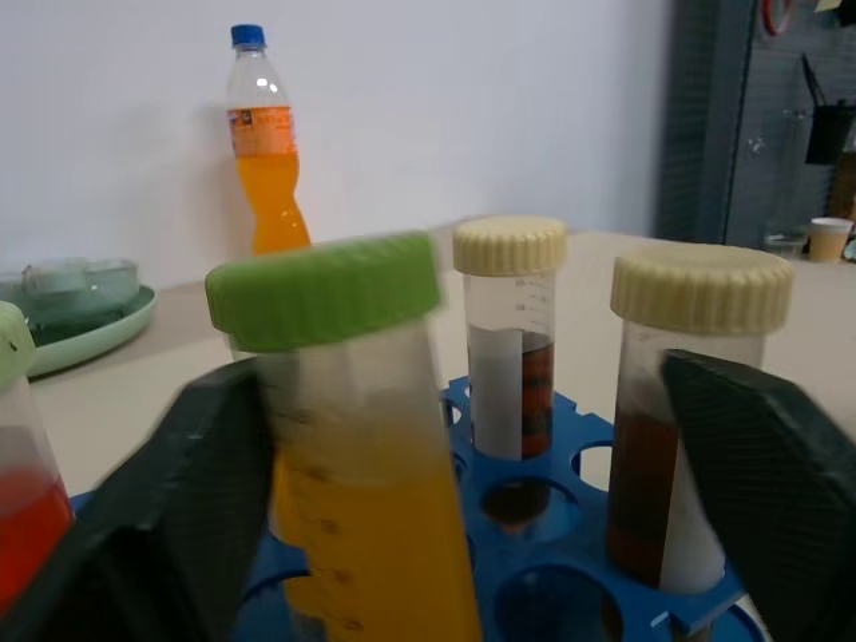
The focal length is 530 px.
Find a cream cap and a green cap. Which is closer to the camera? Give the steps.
Cream cap: at (690, 288), depth ≈ 9.8 cm
Green cap: at (331, 293), depth ≈ 7.2 cm
Comparison: 7.2 < 9.8
Closer: green cap
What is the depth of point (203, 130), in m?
0.57
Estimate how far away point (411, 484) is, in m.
0.08
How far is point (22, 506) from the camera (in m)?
0.11
